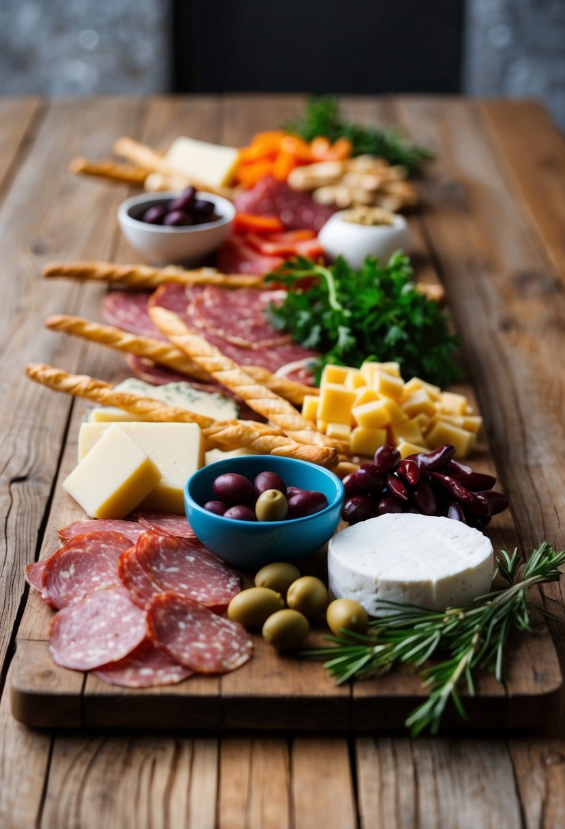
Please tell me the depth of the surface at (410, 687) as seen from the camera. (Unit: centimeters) 80.5 cm
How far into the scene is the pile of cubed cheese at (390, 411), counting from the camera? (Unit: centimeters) 102.7 cm
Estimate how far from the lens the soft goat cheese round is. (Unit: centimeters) 84.4 cm
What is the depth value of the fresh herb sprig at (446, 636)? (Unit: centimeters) 82.6 cm
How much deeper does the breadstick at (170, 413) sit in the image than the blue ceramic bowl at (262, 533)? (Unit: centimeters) 15.4 cm
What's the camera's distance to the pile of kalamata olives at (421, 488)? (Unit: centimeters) 92.5 cm
